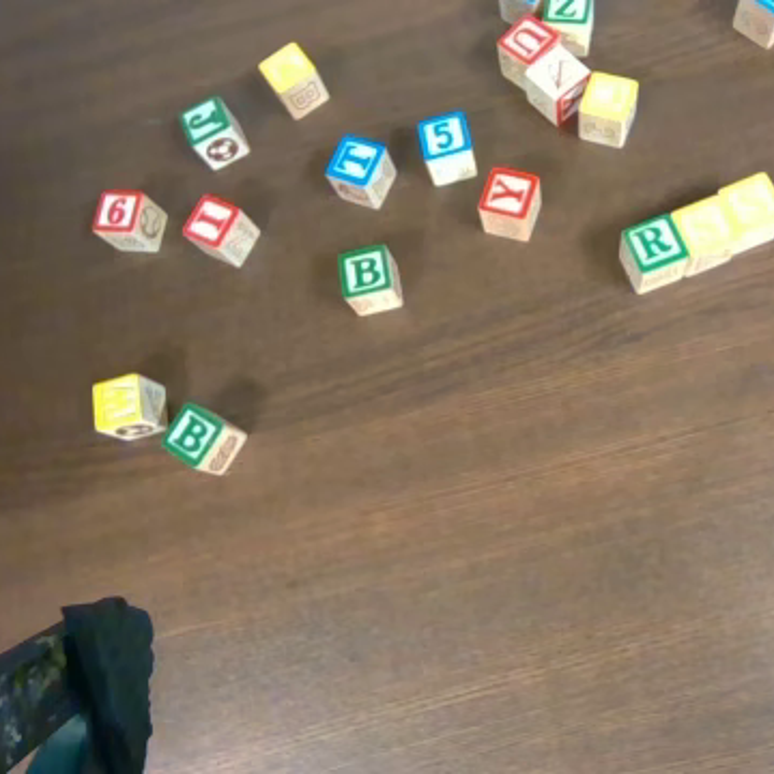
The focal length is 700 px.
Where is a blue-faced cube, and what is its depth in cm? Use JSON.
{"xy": [446, 138], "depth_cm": 43.5}
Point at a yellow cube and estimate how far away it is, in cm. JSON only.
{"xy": [757, 213], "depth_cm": 39.7}
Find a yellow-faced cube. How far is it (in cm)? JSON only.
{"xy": [132, 396], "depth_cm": 41.6}
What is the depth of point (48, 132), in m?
0.517
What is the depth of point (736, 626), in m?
0.371
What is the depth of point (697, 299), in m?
0.420
